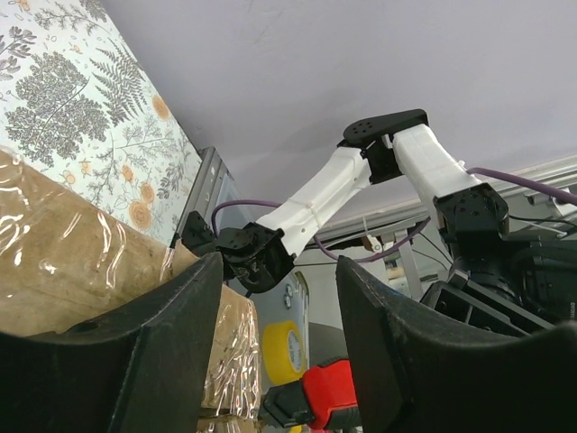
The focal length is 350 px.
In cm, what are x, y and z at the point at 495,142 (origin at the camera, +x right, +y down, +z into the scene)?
(42.3, -15.2, 69.3)

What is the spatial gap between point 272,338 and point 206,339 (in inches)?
23.83

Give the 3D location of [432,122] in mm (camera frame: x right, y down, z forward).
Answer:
(286, -185, 667)

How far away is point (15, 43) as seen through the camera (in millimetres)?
349

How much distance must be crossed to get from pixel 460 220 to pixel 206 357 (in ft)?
1.014

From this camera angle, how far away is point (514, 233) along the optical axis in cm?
34.3

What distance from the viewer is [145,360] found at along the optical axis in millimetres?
70

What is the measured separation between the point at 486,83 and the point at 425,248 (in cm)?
37.1

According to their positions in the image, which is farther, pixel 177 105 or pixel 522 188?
pixel 522 188

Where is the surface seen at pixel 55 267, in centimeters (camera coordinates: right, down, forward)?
(-5.1, 1.1, 7.9)

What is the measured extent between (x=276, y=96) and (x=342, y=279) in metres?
0.556

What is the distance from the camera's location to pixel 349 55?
23.10 inches

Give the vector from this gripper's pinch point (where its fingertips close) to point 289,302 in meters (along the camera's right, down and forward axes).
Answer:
(0.023, 0.191, 0.744)

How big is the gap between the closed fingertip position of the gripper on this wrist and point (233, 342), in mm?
41

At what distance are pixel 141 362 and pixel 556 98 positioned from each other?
31.72 inches

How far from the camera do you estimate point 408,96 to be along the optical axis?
2.076ft

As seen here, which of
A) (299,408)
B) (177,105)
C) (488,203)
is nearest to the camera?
(299,408)

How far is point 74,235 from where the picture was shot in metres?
0.086

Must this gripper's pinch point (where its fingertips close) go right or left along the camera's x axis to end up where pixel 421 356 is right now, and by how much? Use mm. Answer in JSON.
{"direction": "right", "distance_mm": 26}

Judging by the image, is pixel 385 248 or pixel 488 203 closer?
pixel 488 203

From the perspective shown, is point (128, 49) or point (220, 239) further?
point (128, 49)

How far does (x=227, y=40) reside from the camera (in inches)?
22.56

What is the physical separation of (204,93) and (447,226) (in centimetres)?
47.4

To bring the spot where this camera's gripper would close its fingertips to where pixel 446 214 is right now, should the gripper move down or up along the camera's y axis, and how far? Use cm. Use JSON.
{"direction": "up", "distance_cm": 2.4}

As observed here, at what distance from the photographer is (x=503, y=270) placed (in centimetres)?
31.0

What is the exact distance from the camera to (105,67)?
1.547 ft

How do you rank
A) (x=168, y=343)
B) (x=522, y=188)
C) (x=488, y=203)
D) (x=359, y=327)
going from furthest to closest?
(x=522, y=188) > (x=488, y=203) > (x=359, y=327) > (x=168, y=343)
